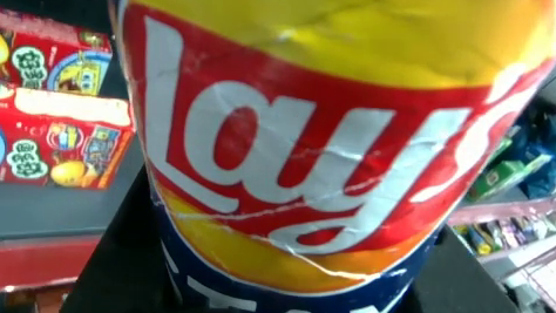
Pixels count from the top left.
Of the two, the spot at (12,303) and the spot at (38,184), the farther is the spot at (12,303).
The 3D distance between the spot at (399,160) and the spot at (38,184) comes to 357 mm.
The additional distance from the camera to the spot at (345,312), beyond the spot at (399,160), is 20 mm.
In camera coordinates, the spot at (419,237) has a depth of 66 mm.
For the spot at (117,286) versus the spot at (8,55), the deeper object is the spot at (8,55).
